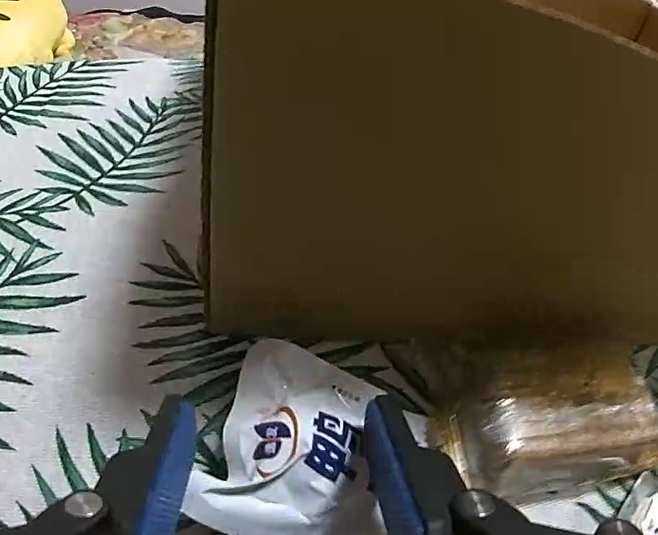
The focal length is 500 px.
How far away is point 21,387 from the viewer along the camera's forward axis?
0.14m

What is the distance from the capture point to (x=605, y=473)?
0.14m

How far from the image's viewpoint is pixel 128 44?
923 millimetres

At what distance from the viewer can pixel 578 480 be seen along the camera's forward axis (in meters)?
0.14

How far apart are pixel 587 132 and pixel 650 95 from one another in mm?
21

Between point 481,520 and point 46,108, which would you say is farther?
point 46,108

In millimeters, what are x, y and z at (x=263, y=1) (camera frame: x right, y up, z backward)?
(-12, 51, -86)

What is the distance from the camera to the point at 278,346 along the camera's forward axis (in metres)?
0.14

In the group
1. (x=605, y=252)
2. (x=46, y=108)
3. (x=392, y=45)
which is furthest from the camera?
(x=46, y=108)

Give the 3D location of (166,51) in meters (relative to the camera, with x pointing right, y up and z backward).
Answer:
(-0.340, 0.466, -0.955)

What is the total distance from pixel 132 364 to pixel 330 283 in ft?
0.23

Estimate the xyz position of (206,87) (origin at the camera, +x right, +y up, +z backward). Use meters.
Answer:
(-0.026, 0.039, -0.101)

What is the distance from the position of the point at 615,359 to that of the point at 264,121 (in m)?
0.15

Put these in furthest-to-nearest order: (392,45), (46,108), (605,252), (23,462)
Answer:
1. (46,108)
2. (605,252)
3. (23,462)
4. (392,45)

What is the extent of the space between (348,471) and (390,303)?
5.8 cm

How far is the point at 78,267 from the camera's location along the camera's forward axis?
0.17 m

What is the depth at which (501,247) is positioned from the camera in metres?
0.14

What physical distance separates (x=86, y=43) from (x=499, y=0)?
1.04 meters

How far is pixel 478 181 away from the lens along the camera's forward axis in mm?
122

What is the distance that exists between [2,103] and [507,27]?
0.968 feet

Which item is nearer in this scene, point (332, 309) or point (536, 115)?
point (536, 115)

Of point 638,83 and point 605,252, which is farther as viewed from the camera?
point 605,252

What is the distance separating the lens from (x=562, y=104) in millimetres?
105
